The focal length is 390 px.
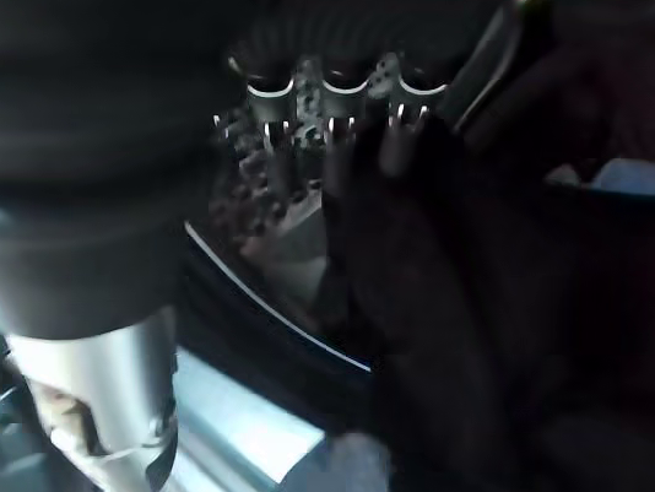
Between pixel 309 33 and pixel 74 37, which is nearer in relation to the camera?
pixel 74 37

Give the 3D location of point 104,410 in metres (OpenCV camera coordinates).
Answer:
(-0.050, 0.037, 0.081)

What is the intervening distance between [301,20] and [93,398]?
0.277ft

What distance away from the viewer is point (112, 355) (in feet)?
0.245

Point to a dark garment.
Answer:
[480,331]

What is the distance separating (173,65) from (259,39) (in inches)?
0.75

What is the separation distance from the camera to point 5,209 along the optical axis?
2.00 inches

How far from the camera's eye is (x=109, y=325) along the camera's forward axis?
0.071 meters

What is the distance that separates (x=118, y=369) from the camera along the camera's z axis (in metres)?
0.077

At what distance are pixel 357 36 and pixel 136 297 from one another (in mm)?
62

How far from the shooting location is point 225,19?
0.171 feet

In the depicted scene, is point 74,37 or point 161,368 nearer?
point 74,37

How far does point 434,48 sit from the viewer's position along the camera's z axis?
0.257 feet

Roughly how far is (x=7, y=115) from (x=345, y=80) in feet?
0.309

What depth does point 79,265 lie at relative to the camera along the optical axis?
6.1cm

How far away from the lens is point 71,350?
71 mm

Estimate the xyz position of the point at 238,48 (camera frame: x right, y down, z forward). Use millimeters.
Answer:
(-16, -35, 72)
